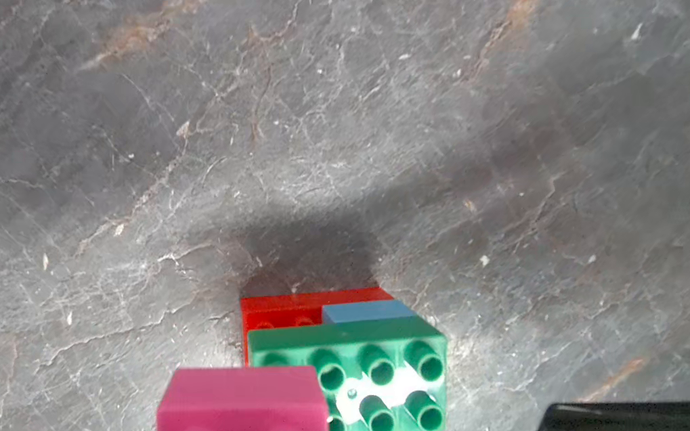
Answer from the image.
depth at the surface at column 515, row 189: 5.0in
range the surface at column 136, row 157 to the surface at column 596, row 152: 4.5in
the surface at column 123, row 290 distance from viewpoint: 4.3in
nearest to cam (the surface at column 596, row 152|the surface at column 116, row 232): the surface at column 116, row 232
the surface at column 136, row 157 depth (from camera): 4.2in
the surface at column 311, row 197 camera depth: 4.6in
